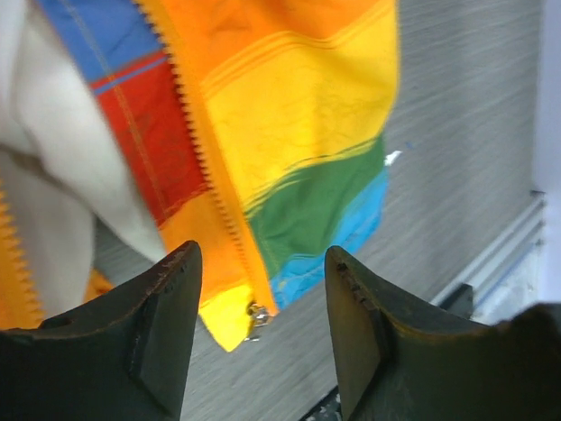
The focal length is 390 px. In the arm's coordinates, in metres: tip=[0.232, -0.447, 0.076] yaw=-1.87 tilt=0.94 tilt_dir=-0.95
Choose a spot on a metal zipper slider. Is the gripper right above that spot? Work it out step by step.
Metal zipper slider: pixel (254, 318)
Spot straight below the gripper: (219, 239)
Gap right in the picture ≈ 0.035 m
Gap up in the picture ≈ -0.057 m
Picture right, in the arm's axes = (cos(yaw), sin(yaw)) = (cos(-1.87), sin(-1.87)) = (-0.295, -0.956)
Picture up, in the arm's axes = (-sin(yaw), cos(yaw)) = (0.956, -0.295)
Move = gap right × picture right + gap up × picture up = 0.035 × (-0.295, -0.956) + (-0.057) × (0.956, -0.295) = (-0.065, -0.017) m
New position = tip + move = (0.232, -0.447) + (-0.065, -0.017) = (0.167, -0.464) m
Length of the move = √((-0.065)² + (-0.017)²) = 0.067 m
Lined up (within 0.02 m)? 0.067 ≥ 0.02, so no
